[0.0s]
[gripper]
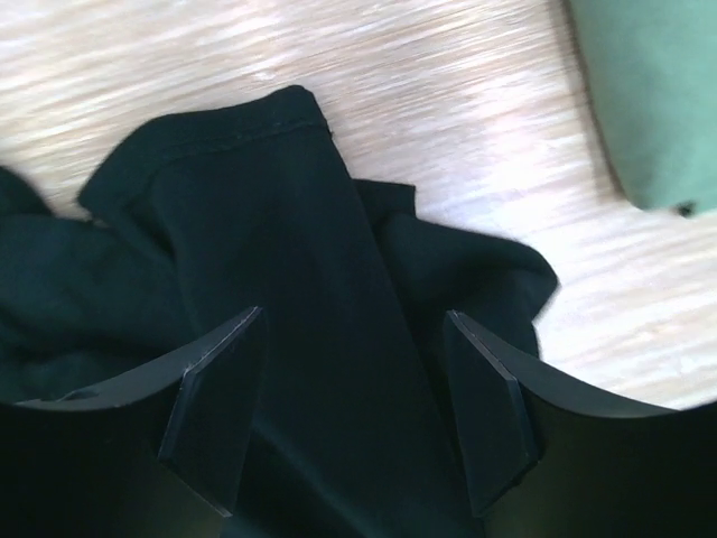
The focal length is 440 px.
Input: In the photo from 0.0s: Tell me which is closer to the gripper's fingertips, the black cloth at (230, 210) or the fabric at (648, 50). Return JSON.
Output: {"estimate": "black cloth"}
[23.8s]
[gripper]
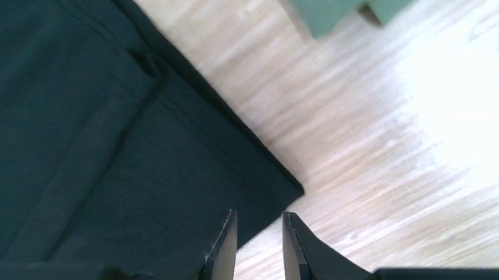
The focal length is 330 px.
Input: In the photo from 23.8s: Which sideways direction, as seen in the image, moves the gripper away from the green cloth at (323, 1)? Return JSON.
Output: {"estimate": "left"}
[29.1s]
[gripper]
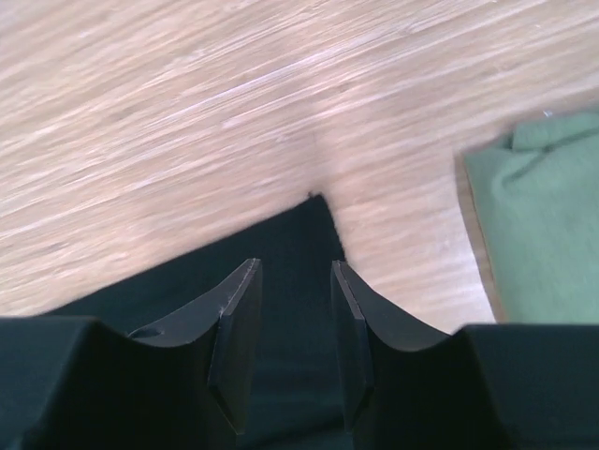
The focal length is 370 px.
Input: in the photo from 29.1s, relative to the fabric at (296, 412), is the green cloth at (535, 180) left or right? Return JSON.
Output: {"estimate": "right"}
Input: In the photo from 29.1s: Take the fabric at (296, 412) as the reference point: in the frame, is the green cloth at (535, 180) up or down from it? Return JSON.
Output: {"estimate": "up"}
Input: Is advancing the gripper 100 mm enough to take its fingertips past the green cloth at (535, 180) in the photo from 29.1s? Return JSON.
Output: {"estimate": true}
